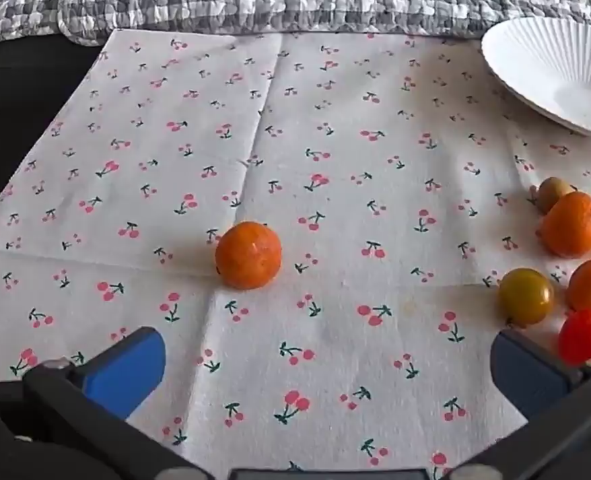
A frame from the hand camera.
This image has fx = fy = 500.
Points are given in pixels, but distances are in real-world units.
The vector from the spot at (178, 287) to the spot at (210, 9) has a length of 32 centimetres.
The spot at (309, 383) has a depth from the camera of 24 centimetres.
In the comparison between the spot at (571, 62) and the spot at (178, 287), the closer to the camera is the spot at (178, 287).
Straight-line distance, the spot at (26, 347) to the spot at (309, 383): 16 centimetres.
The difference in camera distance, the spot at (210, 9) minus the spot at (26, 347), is 22 centimetres.
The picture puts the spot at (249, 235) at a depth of 27 centimetres.
